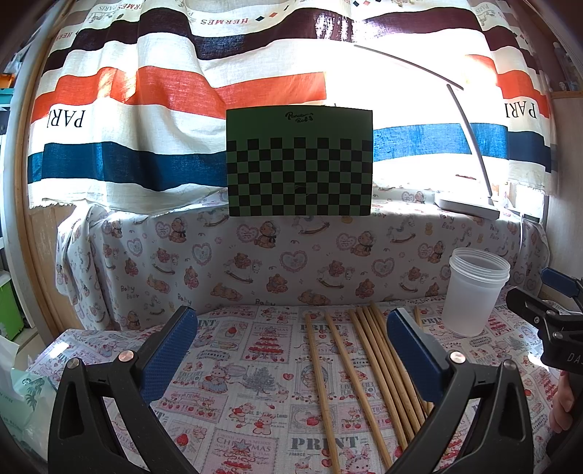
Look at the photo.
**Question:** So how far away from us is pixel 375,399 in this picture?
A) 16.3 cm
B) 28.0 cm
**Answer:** A

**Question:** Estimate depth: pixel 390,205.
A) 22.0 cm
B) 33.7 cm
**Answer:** B

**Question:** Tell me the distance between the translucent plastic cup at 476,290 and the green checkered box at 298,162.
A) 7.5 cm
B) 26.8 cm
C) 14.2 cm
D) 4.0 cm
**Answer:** B

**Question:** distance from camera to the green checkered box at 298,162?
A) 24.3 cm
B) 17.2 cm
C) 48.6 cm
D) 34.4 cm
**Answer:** A

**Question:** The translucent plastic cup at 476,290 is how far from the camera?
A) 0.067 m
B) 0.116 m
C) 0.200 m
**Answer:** C

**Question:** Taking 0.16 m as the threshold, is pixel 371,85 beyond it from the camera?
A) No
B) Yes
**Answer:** B

